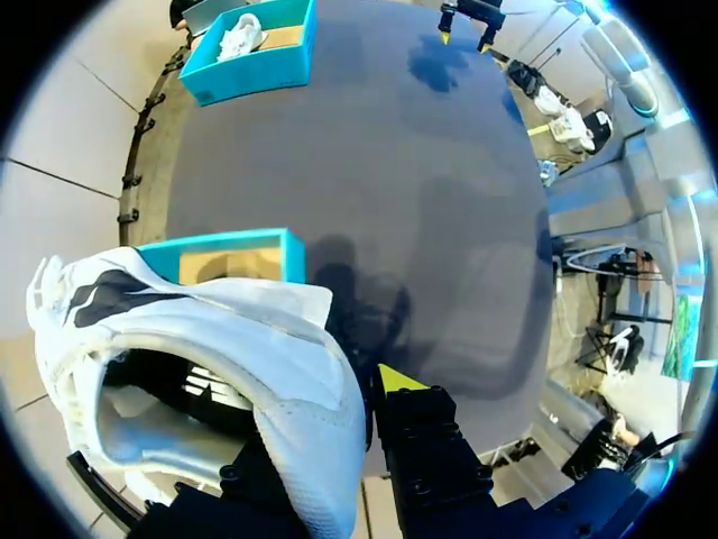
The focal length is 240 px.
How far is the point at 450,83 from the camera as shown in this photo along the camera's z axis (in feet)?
1.53

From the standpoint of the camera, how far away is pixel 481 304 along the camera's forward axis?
1.549 ft

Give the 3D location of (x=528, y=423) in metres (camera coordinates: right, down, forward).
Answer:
(0.550, 0.476, 0.495)

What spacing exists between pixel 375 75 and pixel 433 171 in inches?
12.27

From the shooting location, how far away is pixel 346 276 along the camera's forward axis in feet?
1.47

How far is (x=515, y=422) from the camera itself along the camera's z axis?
0.49 meters

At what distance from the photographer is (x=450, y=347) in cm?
46.7

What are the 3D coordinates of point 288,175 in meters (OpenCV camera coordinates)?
(-0.138, -0.201, 0.437)

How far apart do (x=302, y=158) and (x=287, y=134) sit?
0.08 metres

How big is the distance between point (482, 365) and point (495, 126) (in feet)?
2.06

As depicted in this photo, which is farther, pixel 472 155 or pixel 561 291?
pixel 561 291

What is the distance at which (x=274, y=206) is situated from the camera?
0.43 meters

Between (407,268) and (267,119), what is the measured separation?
0.46 m

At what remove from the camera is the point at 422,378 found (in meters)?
0.46

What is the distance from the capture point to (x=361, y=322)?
0.45 metres

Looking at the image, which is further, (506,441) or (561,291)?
(561,291)
